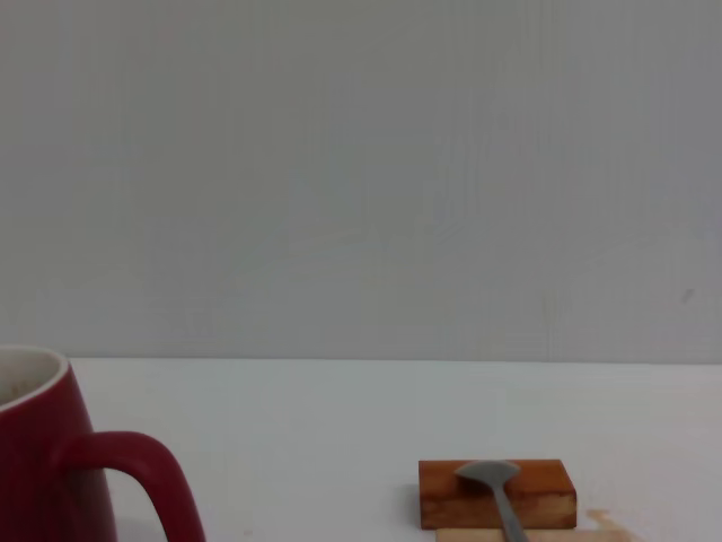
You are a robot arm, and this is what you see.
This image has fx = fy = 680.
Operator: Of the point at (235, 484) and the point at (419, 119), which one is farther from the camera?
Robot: point at (419, 119)
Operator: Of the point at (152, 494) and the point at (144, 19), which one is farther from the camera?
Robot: point at (144, 19)
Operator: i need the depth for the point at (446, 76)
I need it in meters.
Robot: 0.41
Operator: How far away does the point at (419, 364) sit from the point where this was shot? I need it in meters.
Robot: 0.47
